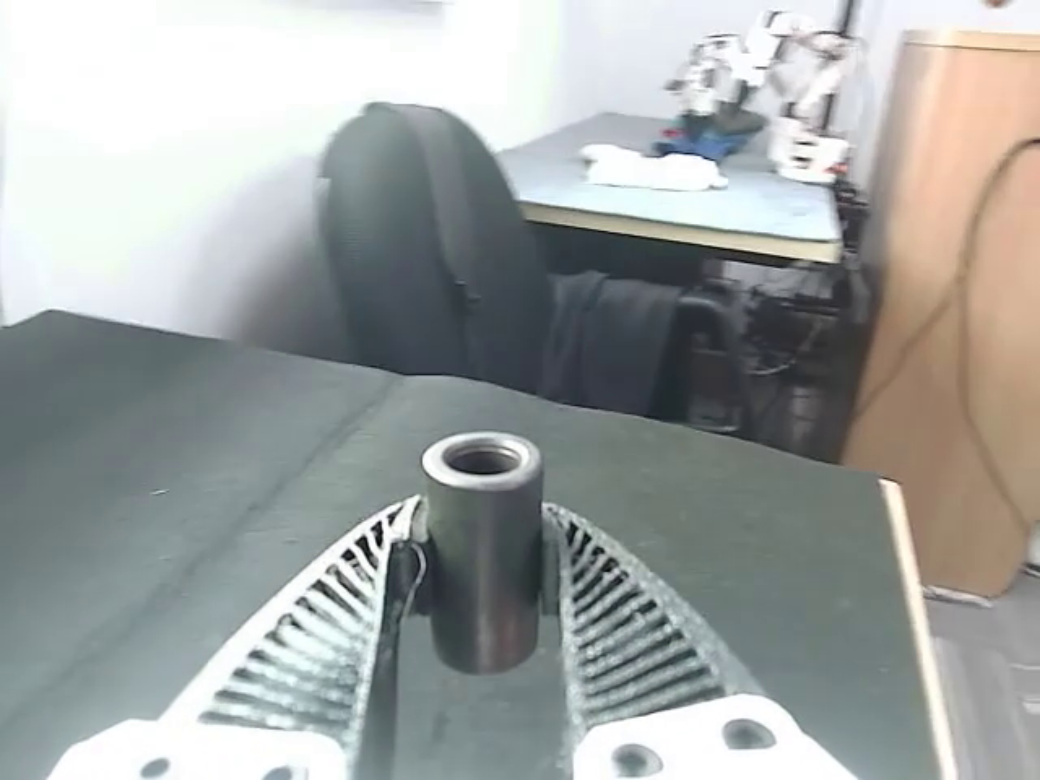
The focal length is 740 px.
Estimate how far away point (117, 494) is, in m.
0.34
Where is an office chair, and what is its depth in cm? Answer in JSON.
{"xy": [426, 244], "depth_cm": 55.4}
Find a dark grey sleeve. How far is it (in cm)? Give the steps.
Position in the image: (483, 545)
Edges: (481, 433), (491, 673)
Size in pixels = √((491 − 481)² + (673 − 433)²) = 240 px
Physical size ≈ 4.0 cm
Distance from the camera = focal length × physical size / size in pixels = 740 × 4.0 / 240 = 12.3 cm
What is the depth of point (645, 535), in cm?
33.8
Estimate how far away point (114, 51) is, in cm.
59.1
